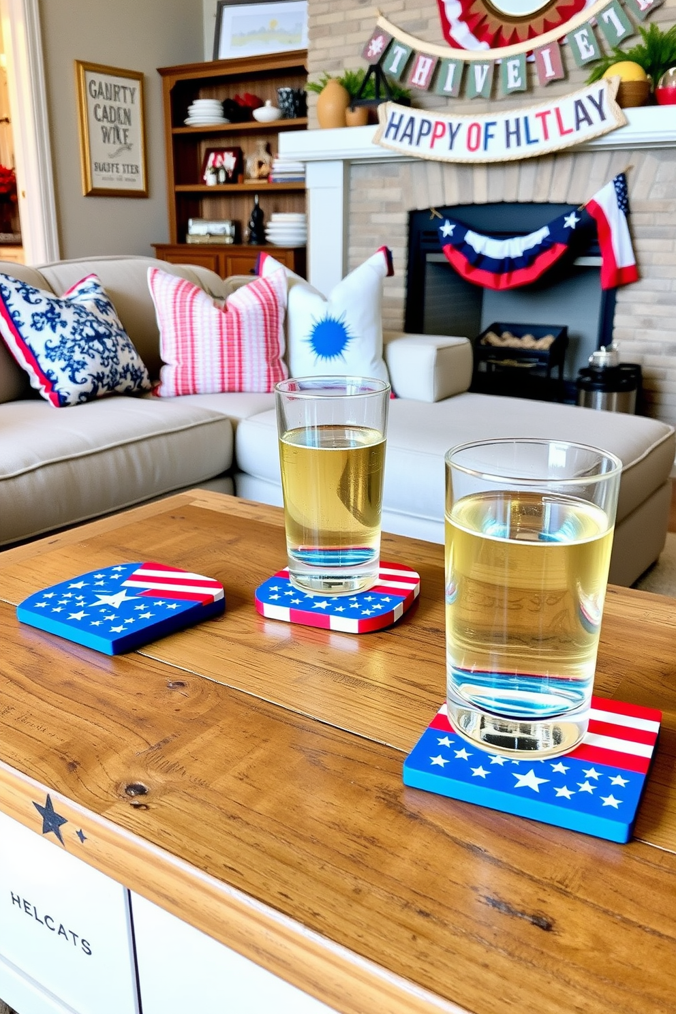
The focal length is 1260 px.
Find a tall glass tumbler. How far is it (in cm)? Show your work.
Position in the image: (525, 588)
Edge pixels: (516, 756), (534, 439)
Apparent size = √((534 - 516)² + (756 - 439)²) = 318 px
Real size ≈ 14.9 cm
Depth = focal length × real size / apparent size = 1260 × 14.9 / 318 = 59.0 cm
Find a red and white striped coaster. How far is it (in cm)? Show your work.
Position in the image: (341, 608)
Edge pixels: (257, 608), (417, 595)
Apparent size = √((417 - 257)² + (608 - 595)²) = 161 px
Real size ≈ 9.1 cm
Depth = focal length × real size / apparent size = 1260 × 9.1 / 161 = 71.2 cm
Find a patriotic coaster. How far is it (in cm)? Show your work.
Position in the image: (549, 781)
Edge pixels: (403, 774), (647, 772)
Apparent size = √((647 - 403)² + (774 - 772)²) = 244 px
Real size ≈ 11.5 cm
Depth = focal length × real size / apparent size = 1260 × 11.5 / 244 = 59.4 cm
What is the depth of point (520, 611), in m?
0.582
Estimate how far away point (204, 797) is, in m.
0.596
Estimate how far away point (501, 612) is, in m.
0.585
